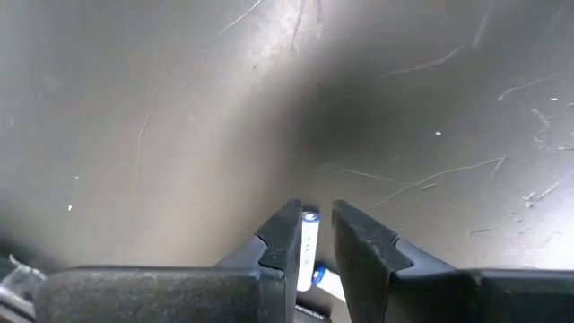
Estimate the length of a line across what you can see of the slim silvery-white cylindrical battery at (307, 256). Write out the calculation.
Physical size ≈ 4.3 cm
Endpoints: (305, 290), (311, 211)
Size in pixels = sqrt((311 - 305)^2 + (290 - 211)^2) = 79 px
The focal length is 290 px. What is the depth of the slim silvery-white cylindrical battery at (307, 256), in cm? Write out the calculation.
Depth = focal length * physical size / size in pixels = 290 * 4.3 / 79 = 15.8 cm
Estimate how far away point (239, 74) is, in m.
0.132
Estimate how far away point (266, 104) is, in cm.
13.5
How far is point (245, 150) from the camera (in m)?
0.143
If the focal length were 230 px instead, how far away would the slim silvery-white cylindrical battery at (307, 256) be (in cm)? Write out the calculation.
Depth = focal length * physical size / size in pixels = 230 * 4.3 / 79 = 12.5 cm
